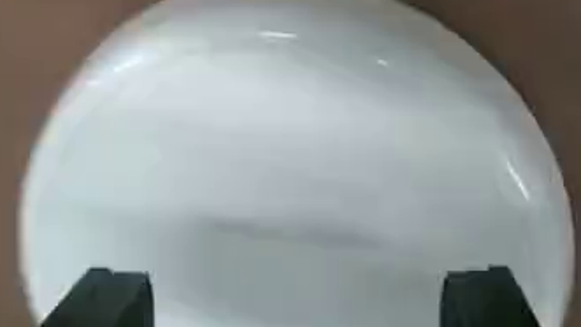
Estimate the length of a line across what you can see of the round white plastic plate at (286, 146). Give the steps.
Actual span ≈ 16.9 cm
Opposite edges: (21, 229), (571, 229)
Apparent span = 571 - 21 = 550 px
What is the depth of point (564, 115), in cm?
20.6
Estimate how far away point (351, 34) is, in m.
0.183
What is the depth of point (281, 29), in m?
0.184
